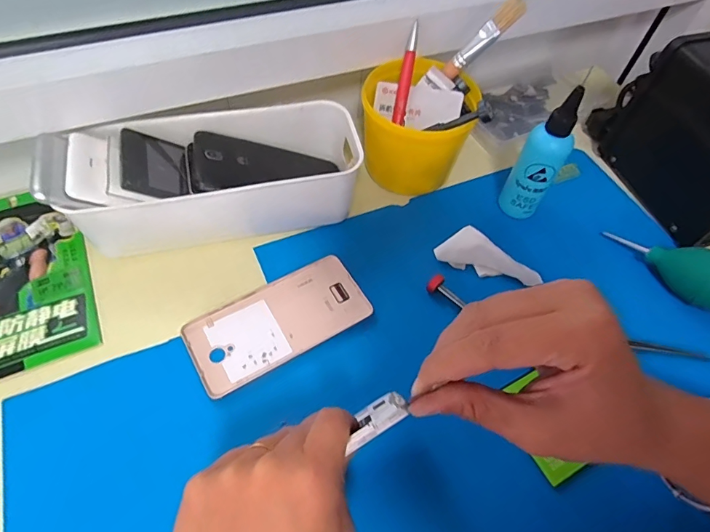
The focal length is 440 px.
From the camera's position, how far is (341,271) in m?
0.398

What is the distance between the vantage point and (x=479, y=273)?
415 millimetres

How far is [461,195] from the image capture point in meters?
0.472

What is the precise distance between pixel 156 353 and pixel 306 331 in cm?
12.2

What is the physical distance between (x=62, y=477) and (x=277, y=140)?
1.064 ft

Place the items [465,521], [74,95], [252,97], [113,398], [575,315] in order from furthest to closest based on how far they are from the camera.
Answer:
[252,97] > [74,95] > [113,398] > [465,521] > [575,315]

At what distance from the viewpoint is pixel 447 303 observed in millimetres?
386

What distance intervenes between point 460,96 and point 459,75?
0.78 inches

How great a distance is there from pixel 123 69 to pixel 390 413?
38.2 centimetres

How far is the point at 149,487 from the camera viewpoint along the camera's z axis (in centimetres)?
31.5

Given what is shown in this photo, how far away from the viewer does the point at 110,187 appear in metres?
0.342

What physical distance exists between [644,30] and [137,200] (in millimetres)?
669

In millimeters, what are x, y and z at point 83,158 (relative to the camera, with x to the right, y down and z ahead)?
(-215, -85, 350)

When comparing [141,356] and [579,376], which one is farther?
[141,356]

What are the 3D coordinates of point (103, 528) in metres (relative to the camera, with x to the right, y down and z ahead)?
(-0.169, 0.177, 0.298)

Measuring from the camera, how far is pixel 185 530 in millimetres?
213

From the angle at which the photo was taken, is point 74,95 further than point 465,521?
Yes

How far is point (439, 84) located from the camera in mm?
428

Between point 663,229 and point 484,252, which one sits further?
point 663,229

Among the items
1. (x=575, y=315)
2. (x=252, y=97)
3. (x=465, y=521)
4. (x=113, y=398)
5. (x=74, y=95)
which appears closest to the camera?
(x=575, y=315)

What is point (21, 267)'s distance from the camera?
15.30 inches

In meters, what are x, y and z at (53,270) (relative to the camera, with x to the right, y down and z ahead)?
(-0.263, 0.004, 0.386)

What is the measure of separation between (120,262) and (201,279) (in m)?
0.075
